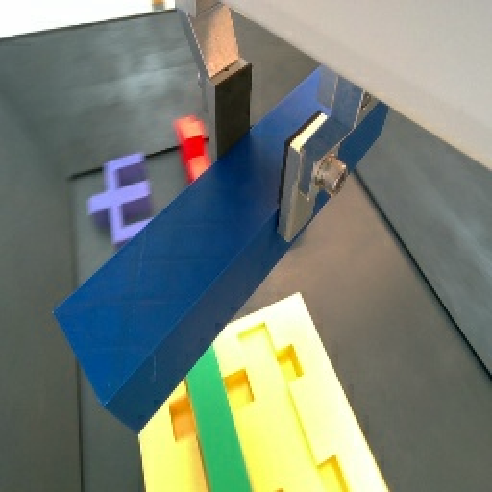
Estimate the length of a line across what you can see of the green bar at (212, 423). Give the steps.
Actual span ≈ 3.6 cm
Edge pixels: (196, 428), (231, 419)
Apparent span = √((231 - 196)² + (428 - 419)²) = 36 px
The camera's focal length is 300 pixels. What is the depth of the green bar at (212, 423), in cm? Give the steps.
Depth = focal length · actual span / apparent span = 300 · 3.6 / 36 = 30.0 cm
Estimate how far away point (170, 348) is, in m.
0.12
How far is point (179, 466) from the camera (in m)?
0.31
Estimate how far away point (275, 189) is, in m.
0.15
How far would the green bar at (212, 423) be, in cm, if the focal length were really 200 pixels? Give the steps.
Depth = focal length · actual span / apparent span = 200 · 3.6 / 36 = 20.0 cm
